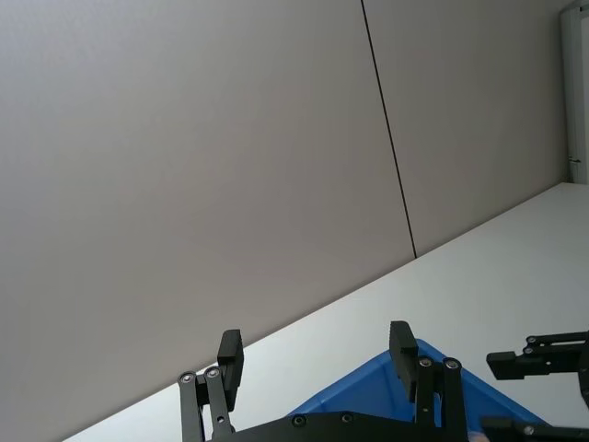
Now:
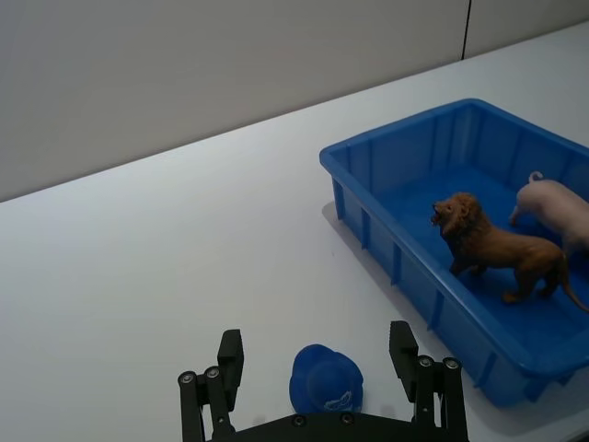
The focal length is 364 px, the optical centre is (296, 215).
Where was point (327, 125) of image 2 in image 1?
[294, 356]
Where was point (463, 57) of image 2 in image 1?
[416, 255]
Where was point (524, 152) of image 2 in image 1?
[468, 403]
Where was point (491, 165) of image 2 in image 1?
hidden
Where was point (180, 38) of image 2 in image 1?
[150, 301]
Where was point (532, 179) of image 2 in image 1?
out of view
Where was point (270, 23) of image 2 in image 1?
[230, 272]
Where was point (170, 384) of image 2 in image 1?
out of view
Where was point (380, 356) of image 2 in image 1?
out of view
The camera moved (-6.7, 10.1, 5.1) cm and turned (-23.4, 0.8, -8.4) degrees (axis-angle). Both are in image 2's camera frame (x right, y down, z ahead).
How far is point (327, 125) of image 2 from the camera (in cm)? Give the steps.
Match in image 1: (294, 356)
Lens distortion: small
Without the rotation = (294, 356) rotated by (23.4, -0.8, 8.4) degrees = (280, 199)
Shift in y = 199 - 125 = 74 px
Pixels from centre = 199 - 215 = -16 px
Depth = (focal length * move down - pixels from centre * move ahead) / shift = (364 * 10.1 - (-16) * 5.1) / 74 = (3676.4 - (-81.6)) / 74 = 3758 / 74 = 50.8 cm
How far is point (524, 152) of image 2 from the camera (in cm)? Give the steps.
Match in image 1: (468, 403)
Lens distortion: small
Without the rotation = (468, 403) rotated by (23.4, -0.8, 8.4) degrees = (426, 259)
Shift in y = 259 - 152 = 107 px
Pixels from centre = 259 - 215 = 44 px
Depth = (focal length * move down - pixels from centre * move ahead) / shift = (364 * 10.1 - 44 * 5.1) / 107 = (3676.4 - 224.4) / 107 = 3452 / 107 = 32.3 cm
